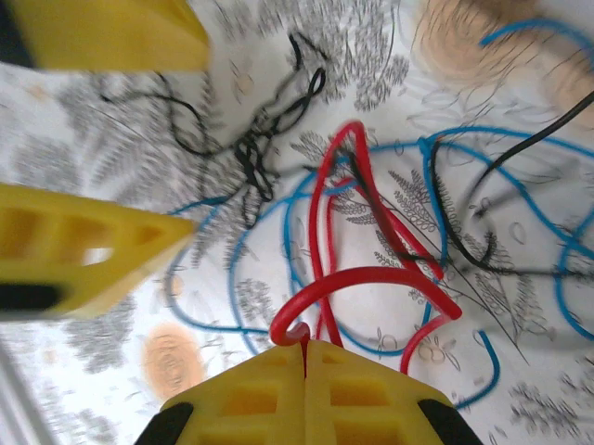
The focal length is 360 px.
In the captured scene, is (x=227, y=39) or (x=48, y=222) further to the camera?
(x=227, y=39)

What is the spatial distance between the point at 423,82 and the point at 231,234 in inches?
3.84

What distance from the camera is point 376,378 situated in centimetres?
7.0

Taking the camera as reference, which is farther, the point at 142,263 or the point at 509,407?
the point at 509,407

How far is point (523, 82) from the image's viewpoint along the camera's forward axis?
0.368ft

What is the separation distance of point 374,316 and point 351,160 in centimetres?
5.9

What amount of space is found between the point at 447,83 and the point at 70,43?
0.125 m

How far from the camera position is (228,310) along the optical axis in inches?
6.40

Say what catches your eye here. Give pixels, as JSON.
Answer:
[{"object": "red cable", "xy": [371, 279]}]

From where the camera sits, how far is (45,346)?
8.80 inches

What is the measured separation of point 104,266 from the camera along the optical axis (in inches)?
3.20

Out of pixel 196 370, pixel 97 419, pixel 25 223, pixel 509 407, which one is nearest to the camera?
pixel 25 223

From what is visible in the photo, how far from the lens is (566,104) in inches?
4.23

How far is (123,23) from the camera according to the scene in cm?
10.8

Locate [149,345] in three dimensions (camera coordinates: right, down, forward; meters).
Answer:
(-0.077, 0.063, 0.185)

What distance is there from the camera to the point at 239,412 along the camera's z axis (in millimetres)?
70

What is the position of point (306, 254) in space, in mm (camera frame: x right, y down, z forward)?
(3, 13, 146)

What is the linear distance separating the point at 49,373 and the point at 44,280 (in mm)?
198
